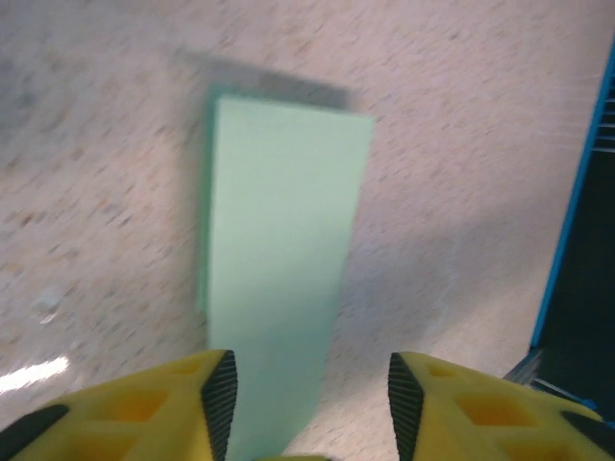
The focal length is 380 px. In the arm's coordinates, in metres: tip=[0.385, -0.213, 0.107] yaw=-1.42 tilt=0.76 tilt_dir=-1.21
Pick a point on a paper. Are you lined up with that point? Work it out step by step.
Paper: pixel (280, 250)
Spot straight below the gripper: (161, 257)
Offset right in the image: about 0.058 m
Offset up in the image: about -0.011 m
Image right, in the arm's axes = (cos(yaw), sin(yaw)) = (cos(-1.42), sin(-1.42)) = (0.150, -0.989)
Image up, in the arm's axes = (-sin(yaw), cos(yaw)) = (0.989, 0.150)
Move = offset right * image right + offset up * image up = 0.058 * (0.150, -0.989) + (-0.011) * (0.989, 0.150) = (-0.002, -0.059) m
Goal = tip + move = (0.385, -0.213) + (-0.002, -0.059) = (0.383, -0.272) m
Length of the move = sqrt((-0.002)^2 + (-0.059)^2) = 0.059 m
Lined up (within 0.02 m)? 0.059 >= 0.02, so no
